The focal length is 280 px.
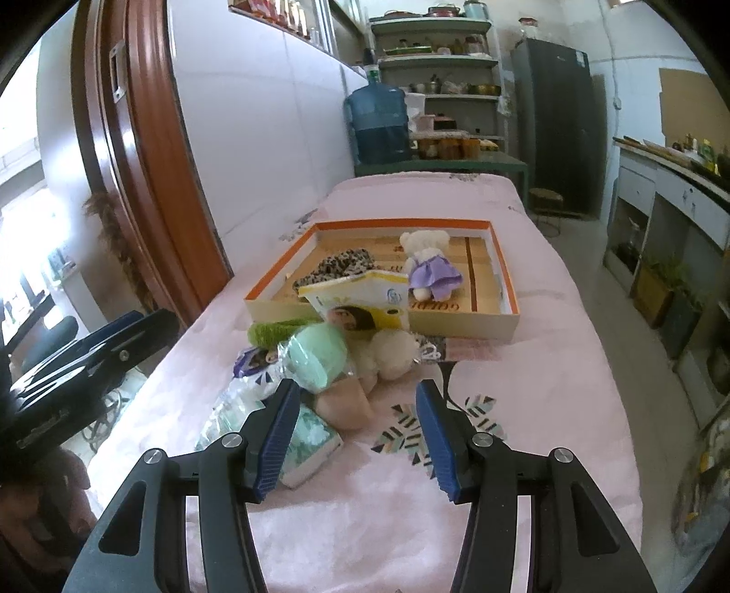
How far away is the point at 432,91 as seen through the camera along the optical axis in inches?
65.60

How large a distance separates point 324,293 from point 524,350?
193 millimetres

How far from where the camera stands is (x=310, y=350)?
0.18 metres

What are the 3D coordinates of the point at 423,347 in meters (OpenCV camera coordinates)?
(0.054, 0.030, 0.236)

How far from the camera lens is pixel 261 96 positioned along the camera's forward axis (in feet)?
1.52

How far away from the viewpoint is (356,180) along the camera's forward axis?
811mm

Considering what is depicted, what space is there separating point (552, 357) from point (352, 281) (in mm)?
202

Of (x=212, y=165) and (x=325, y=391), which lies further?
(x=212, y=165)

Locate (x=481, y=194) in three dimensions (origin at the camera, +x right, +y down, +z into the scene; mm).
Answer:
(302, -295, 613)

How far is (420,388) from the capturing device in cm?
11.1

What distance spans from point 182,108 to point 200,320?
13.24 inches

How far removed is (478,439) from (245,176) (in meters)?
0.56

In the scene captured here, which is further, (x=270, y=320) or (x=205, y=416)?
(x=270, y=320)

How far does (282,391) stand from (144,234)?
396 millimetres

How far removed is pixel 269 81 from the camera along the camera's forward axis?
1.558ft

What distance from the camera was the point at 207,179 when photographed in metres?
0.37

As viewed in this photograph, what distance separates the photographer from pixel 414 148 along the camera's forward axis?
3.889 feet

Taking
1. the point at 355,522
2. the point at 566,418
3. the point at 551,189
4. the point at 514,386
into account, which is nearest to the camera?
the point at 355,522

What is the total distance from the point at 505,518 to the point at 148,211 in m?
0.46

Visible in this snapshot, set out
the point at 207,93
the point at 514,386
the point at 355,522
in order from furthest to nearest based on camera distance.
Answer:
1. the point at 207,93
2. the point at 514,386
3. the point at 355,522

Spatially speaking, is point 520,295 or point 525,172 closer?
point 520,295

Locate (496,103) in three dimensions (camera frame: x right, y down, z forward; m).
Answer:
(1.117, -1.714, 1.632)

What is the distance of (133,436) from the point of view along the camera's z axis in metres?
0.20
